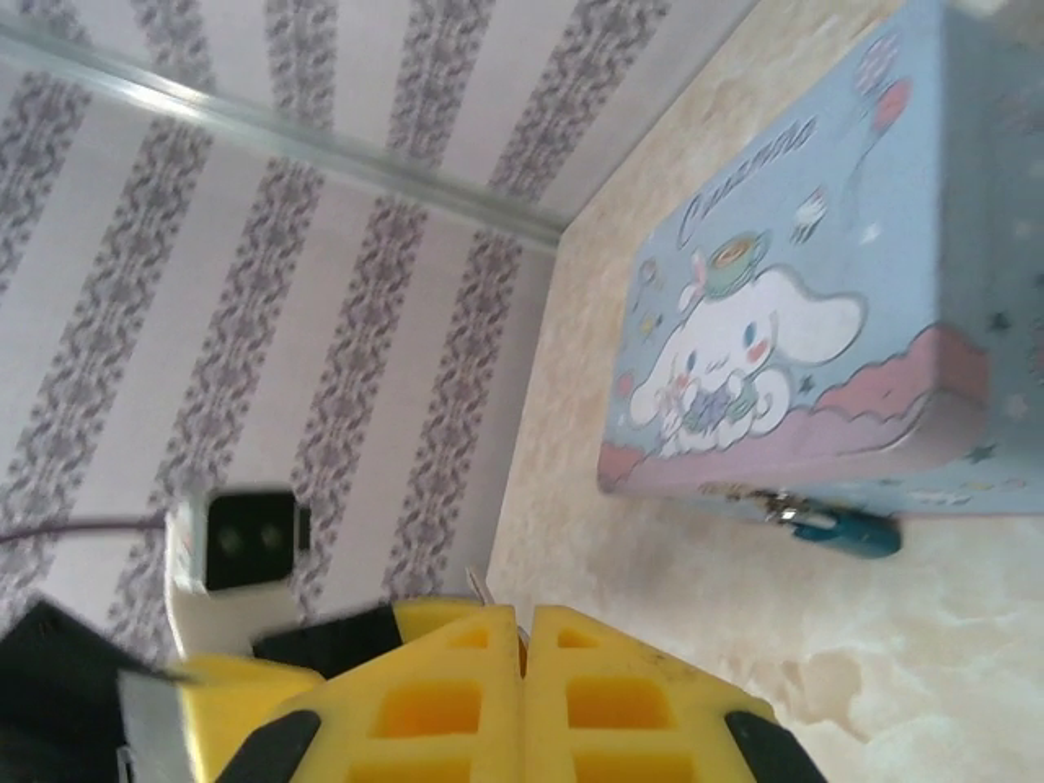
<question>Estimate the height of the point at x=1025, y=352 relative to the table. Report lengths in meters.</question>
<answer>0.046 meters</answer>
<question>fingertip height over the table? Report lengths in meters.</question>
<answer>0.154 meters</answer>
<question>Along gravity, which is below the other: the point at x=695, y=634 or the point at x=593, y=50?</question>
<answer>the point at x=695, y=634</answer>
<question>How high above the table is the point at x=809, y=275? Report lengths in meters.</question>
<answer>0.075 meters</answer>
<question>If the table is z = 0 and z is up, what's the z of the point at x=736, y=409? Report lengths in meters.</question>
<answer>0.075 meters</answer>
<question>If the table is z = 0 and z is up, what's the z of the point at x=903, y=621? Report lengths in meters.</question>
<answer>0.000 meters</answer>
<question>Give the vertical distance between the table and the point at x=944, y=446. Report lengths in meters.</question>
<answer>0.064 meters</answer>
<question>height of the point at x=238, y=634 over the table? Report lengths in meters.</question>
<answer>0.206 meters</answer>
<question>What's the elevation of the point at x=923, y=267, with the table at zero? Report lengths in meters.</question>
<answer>0.075 meters</answer>
